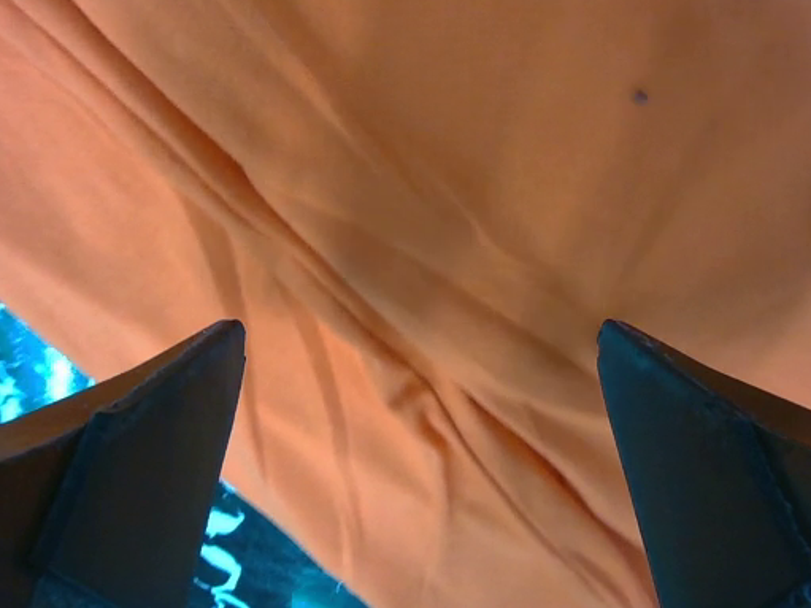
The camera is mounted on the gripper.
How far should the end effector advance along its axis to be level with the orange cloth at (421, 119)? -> 2.6 cm.
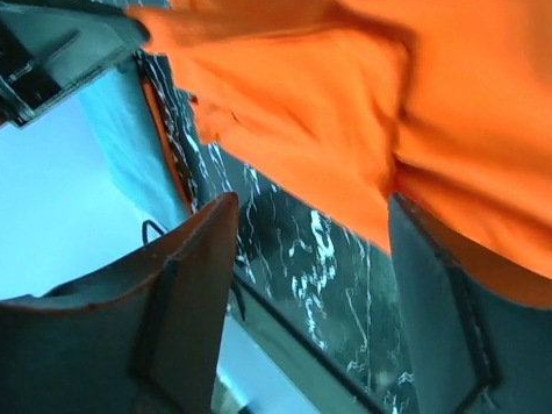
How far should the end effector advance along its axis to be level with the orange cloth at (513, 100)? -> 4.8 cm.
